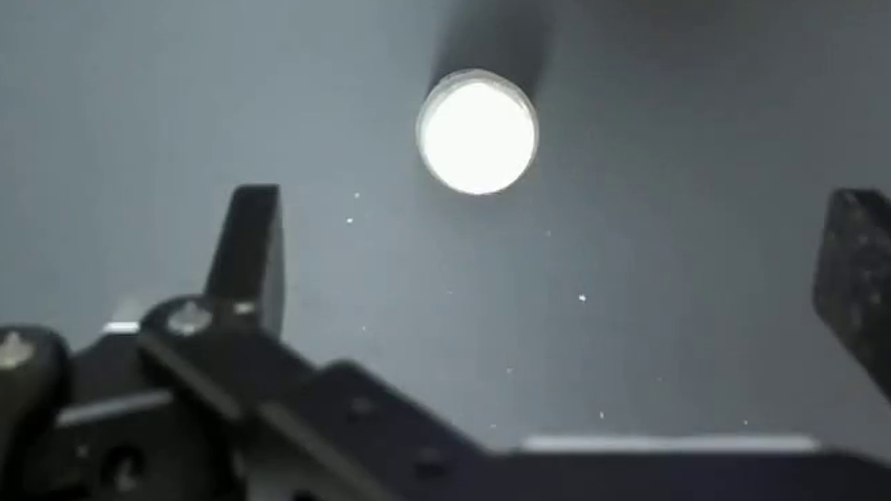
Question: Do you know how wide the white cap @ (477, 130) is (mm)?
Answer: 47

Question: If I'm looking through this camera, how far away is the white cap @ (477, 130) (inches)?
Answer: 15.2

